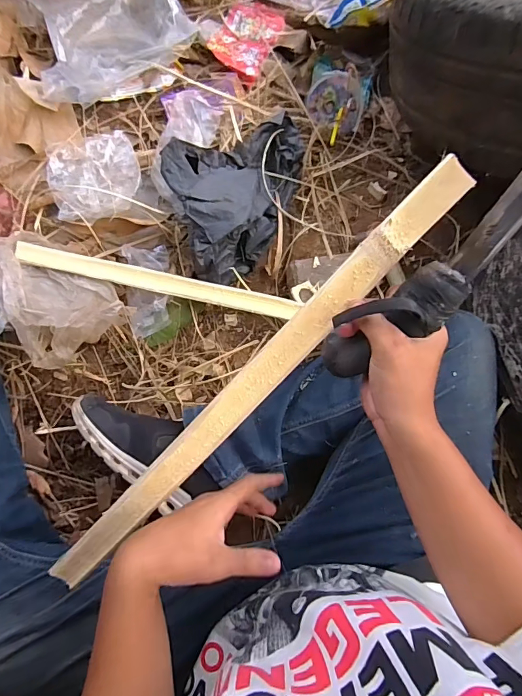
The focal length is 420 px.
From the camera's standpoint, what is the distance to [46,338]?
0.593m

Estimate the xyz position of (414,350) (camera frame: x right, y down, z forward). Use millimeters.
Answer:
(119, 2, 326)

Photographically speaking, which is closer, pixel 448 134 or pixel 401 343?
pixel 401 343

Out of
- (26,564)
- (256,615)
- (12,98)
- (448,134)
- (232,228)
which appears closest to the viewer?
(256,615)

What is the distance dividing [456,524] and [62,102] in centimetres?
80.8

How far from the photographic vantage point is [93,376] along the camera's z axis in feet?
2.120

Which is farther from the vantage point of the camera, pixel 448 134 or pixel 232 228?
pixel 232 228

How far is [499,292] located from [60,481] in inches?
25.99

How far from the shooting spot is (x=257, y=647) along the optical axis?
1.221 feet

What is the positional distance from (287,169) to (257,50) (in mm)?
274

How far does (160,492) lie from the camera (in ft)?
1.309

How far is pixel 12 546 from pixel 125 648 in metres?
0.223

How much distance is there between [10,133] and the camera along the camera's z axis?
686mm

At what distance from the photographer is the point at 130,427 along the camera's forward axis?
0.561 metres

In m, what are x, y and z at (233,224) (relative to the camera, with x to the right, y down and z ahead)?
(-0.039, -0.176, 0.597)

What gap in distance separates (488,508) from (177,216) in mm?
555

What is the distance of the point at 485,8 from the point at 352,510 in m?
0.553

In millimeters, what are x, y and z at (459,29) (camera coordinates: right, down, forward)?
(211, -338, 444)

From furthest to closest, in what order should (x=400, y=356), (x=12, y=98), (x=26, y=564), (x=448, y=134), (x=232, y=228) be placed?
(x=12, y=98) → (x=232, y=228) → (x=448, y=134) → (x=26, y=564) → (x=400, y=356)

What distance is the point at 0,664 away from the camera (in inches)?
16.81

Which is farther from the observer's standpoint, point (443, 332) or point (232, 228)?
point (232, 228)

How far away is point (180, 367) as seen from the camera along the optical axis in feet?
2.098

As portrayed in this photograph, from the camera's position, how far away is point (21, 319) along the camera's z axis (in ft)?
1.877
